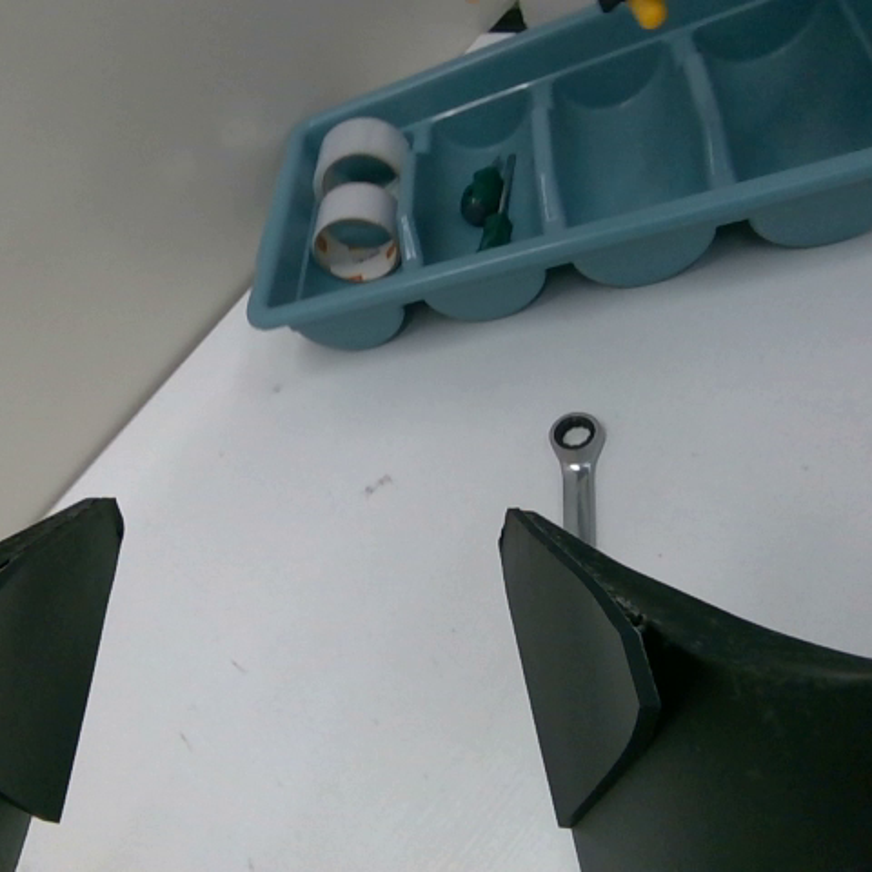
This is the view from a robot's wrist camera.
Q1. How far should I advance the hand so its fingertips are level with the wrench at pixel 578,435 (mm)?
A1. 249 mm.

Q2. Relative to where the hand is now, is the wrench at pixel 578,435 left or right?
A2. Right.

